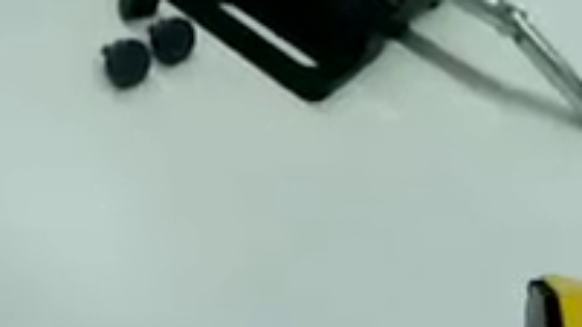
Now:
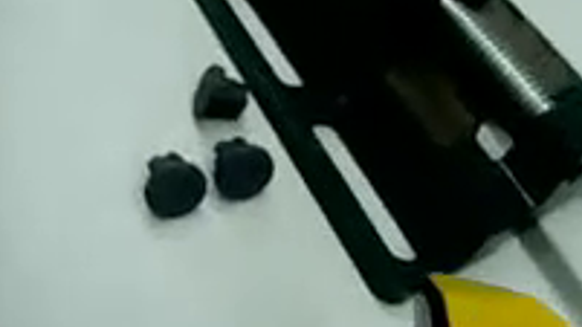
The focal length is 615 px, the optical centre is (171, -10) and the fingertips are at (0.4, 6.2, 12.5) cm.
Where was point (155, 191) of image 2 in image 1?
[113, 65]
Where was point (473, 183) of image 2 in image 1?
[345, 4]
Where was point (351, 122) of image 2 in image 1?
out of view
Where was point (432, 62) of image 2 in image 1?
out of view
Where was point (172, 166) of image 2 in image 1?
[121, 46]
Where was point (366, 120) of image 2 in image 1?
out of view
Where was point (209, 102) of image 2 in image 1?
[133, 3]
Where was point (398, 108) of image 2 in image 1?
out of view
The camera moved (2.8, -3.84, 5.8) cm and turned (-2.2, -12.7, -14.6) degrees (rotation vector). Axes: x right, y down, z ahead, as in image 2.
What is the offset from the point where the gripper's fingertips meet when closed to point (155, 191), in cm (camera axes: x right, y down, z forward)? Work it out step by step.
Same point in image 1: (113, 65)
Lens distortion: small
Without the rotation = (113, 65) rotated by (2.2, 12.7, 14.6) degrees = (234, 42)
Parallax in y = 42 - 191 = -149 px
Pixels from centre = 42 - (-10) = 52 px
Depth = (focal length * move down - pixels from centre * move ahead) / parallax = (615 * (-3.84) - 52 * 5.8) / (-149) = (-2361.6 - 301.6) / (-149) = -2663.2 / (-149) = 17.9 cm
Right of the camera ~ -0.5 cm
Down from the camera ~ 6.1 cm
From the fingertips = (right, down, depth) - fingertips = (-0.5, 6.1, 17.9) - (0.4, 6.2, 12.5) = (-0.9, -0.1, 5.4) cm
Between the fingers? no
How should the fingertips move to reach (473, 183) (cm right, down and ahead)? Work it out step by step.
Same point in image 1: (345, 4)
Lens distortion: too large to triangulate
Estimated depth ~ 16.1 cm
Right of the camera ~ 9.0 cm
Down from the camera ~ 5.7 cm
From the fingertips = (right, down, depth) - fingertips = (9.0, 5.7, 16.1) - (0.4, 6.2, 12.5) = (8.6, -0.5, 3.6) cm
Between the fingers? no
